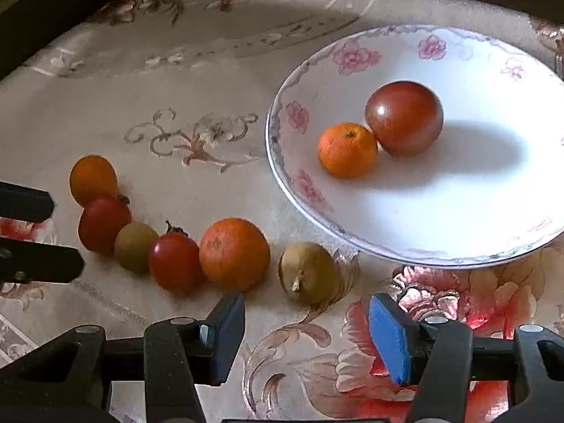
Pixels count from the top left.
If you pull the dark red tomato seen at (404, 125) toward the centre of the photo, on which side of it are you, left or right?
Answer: Left
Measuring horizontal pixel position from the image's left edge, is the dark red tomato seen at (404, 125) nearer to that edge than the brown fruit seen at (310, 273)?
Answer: No
